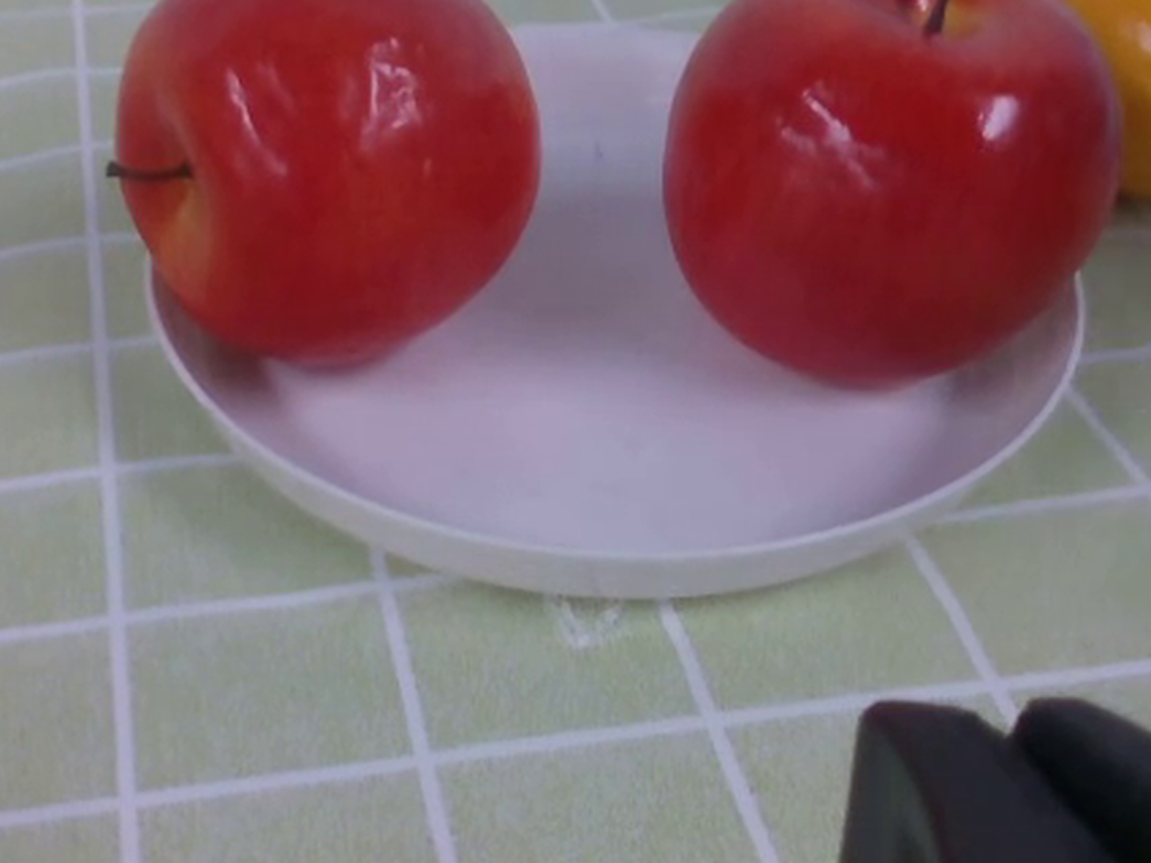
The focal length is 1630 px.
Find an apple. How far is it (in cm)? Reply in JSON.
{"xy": [324, 164], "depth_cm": 28.1}
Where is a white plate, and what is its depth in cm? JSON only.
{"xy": [576, 440], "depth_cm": 31.8}
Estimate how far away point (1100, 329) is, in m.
0.345
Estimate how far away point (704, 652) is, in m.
0.281
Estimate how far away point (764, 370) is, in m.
0.332
